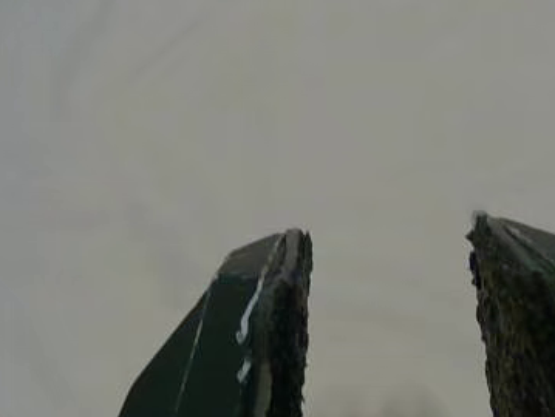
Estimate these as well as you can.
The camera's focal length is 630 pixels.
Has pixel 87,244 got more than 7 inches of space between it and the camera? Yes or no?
yes
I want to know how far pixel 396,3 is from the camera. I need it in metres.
about 0.457 metres
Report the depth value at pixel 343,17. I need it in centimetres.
about 46.4 centimetres
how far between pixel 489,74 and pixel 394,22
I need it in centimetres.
about 8.9 centimetres
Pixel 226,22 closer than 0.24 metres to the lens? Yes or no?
no
